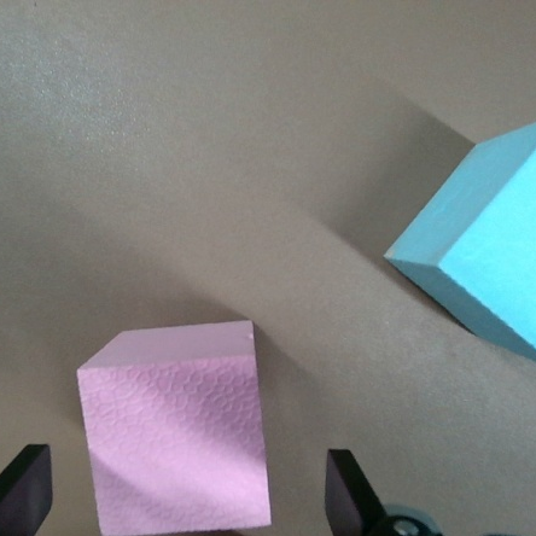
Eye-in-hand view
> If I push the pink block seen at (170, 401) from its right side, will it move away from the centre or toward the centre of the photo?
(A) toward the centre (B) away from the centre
B
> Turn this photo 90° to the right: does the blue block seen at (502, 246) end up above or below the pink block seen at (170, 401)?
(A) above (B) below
B
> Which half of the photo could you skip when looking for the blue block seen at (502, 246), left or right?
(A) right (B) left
B
